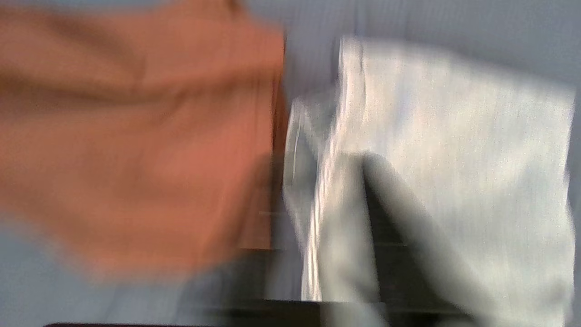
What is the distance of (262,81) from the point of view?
0.252 meters

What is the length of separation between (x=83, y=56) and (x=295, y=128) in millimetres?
189

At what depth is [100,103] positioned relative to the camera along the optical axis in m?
0.243

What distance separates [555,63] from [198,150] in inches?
14.30

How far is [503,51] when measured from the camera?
0.960 feet

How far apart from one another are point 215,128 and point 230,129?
0.042 feet

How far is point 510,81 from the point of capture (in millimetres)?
286

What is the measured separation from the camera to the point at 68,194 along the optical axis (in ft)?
0.763

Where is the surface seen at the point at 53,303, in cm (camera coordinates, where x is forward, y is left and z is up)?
(27.4, 22.5, -13.0)

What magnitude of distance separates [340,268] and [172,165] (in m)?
0.158

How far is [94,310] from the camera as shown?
0.279m

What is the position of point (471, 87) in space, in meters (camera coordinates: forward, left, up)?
(0.278, -0.174, 0.076)

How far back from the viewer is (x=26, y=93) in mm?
240

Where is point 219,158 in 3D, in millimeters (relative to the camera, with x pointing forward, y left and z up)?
(238, 59, 6)

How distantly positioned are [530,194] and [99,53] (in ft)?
1.318

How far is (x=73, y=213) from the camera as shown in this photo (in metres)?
0.230

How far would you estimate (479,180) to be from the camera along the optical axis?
267 millimetres

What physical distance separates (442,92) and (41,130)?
13.83 inches
